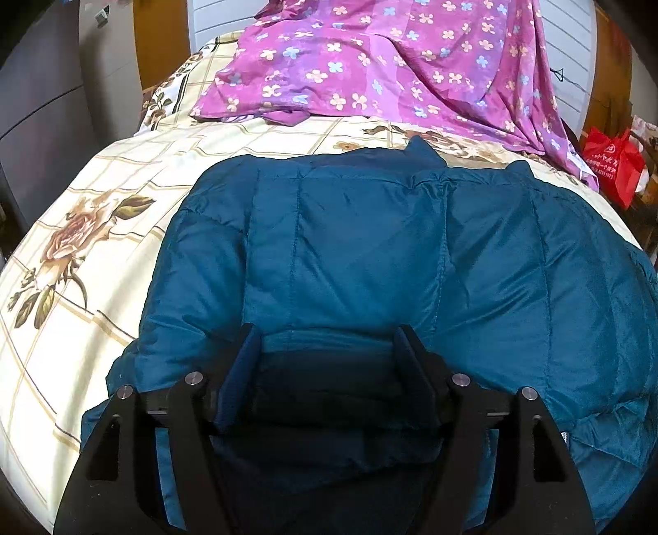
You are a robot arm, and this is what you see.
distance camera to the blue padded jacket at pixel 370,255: 11 cm
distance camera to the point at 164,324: 10 cm
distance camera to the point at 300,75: 43 cm
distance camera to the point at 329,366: 10 cm
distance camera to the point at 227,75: 43 cm
